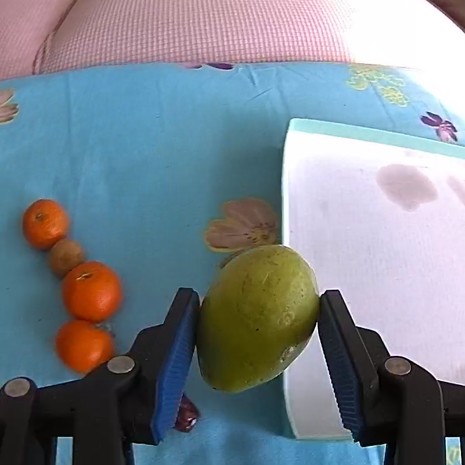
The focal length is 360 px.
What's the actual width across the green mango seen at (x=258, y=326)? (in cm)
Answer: ~3.6 cm
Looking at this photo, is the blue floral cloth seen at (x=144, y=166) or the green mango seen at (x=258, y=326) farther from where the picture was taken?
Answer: the blue floral cloth
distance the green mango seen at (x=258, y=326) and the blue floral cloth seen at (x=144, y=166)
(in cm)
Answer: ~20.7 cm
